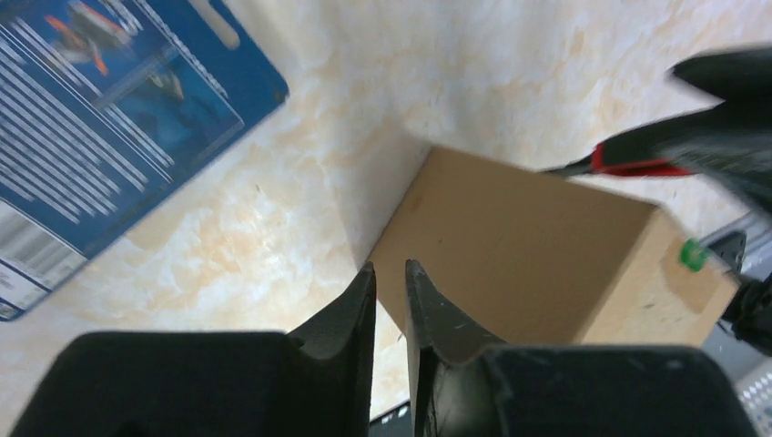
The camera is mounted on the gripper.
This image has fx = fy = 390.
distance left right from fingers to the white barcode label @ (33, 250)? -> Probably 18.5 centimeters left.
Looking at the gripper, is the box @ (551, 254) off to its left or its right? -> Easy: right.
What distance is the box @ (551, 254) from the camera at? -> It's 17.4 centimeters away.
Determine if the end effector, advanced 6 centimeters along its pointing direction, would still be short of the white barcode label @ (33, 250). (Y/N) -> N
